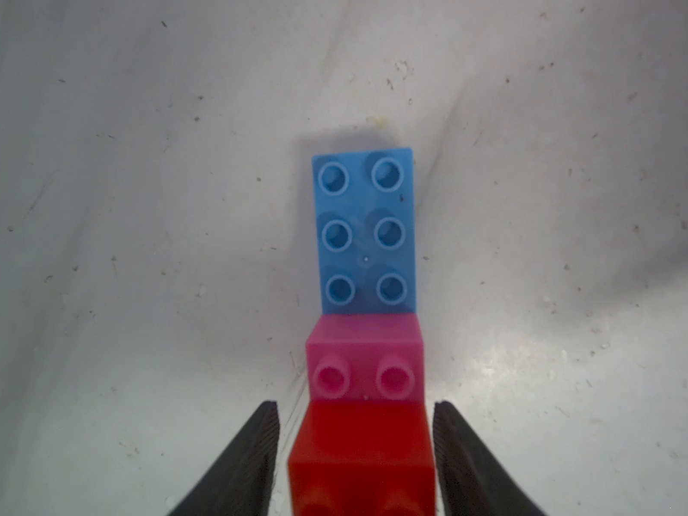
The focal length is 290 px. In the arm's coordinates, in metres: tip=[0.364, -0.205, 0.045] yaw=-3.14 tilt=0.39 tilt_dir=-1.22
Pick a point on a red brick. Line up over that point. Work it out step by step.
Red brick: pixel (361, 452)
Where the gripper would land: (359, 418)
Offset right in the picture ≈ 0.004 m
Offset up in the picture ≈ 0.012 m (measured in the arm's xy plane; from this camera angle, the point appears below the landing spot)
Picture right, in the arm's axes = (cos(yaw), sin(yaw)) = (cos(-3.14), sin(-3.14)) = (-1.000, -0.002)
Picture up, in the arm's axes = (-sin(yaw), cos(yaw)) = (0.002, -1.000)
Move = offset right × picture right + offset up × picture up = 0.004 × (-1.000, -0.002) + 0.012 × (0.002, -1.000) = (-0.004, -0.012) m
New position = tip + move = (0.364, -0.205) + (-0.004, -0.012) = (0.360, -0.217) m
Length of the move = √((-0.004)² + (-0.012)²) = 0.013 m
Lined up before moving (within 0.02 m)? 0.013 < 0.02, so yes
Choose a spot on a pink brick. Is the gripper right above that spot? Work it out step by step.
Pink brick: pixel (363, 357)
Where the gripper would land: (359, 418)
Offset right in the picture ≈ 0.003 m
Offset up in the picture ≈ 0.027 m
Picture right, in the arm's axes = (cos(yaw), sin(yaw)) = (cos(-3.14), sin(-3.14)) = (-1.000, -0.002)
Picture up, in the arm's axes = (-sin(yaw), cos(yaw)) = (0.002, -1.000)
Move = offset right × picture right + offset up × picture up = 0.003 × (-1.000, -0.002) + 0.027 × (0.002, -1.000) = (-0.003, -0.027) m
New position = tip + move = (0.364, -0.205) + (-0.003, -0.027) = (0.361, -0.232) m
Length of the move = √((-0.003)² + (-0.027)²) = 0.027 m
Lined up (within 0.02 m)? 0.027 ≥ 0.02, so no
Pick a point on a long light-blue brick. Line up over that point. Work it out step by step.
Long light-blue brick: pixel (363, 232)
Where the gripper would land: (359, 418)
Offset right in the picture ≈ 0.001 m
Offset up in the picture ≈ 0.057 m
Picture right, in the arm's axes = (cos(yaw), sin(yaw)) = (cos(-3.14), sin(-3.14)) = (-1.000, -0.002)
Picture up, in the arm's axes = (-sin(yaw), cos(yaw)) = (0.002, -1.000)
Move = offset right × picture right + offset up × picture up = 0.001 × (-1.000, -0.002) + 0.057 × (0.002, -1.000) = (-0.001, -0.057) m
New position = tip + move = (0.364, -0.205) + (-0.001, -0.057) = (0.363, -0.262) m
Length of the move = √((-0.001)² + (-0.057)²) = 0.057 m
Lined up before moving (within 0.02 m)? 0.057 ≥ 0.02, so no
